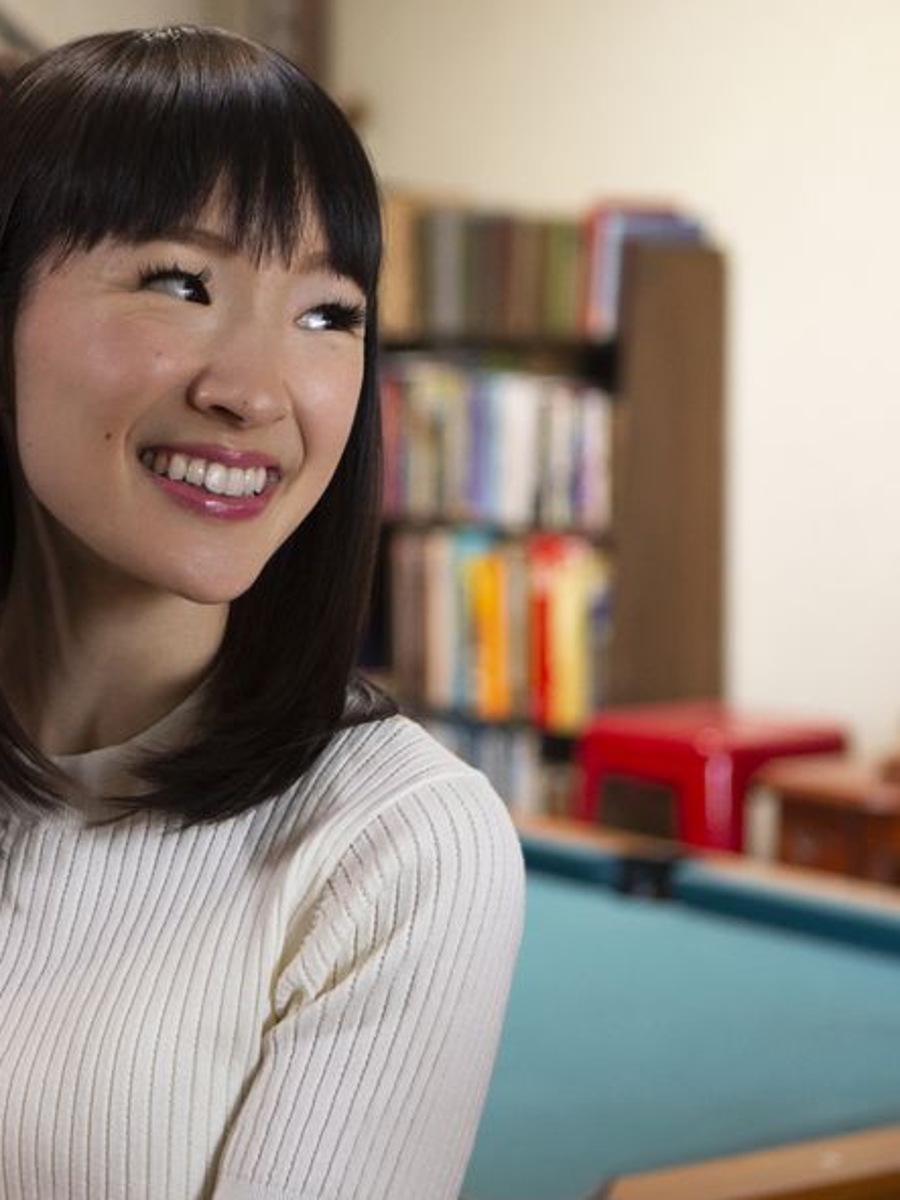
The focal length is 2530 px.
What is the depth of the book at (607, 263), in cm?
489.5
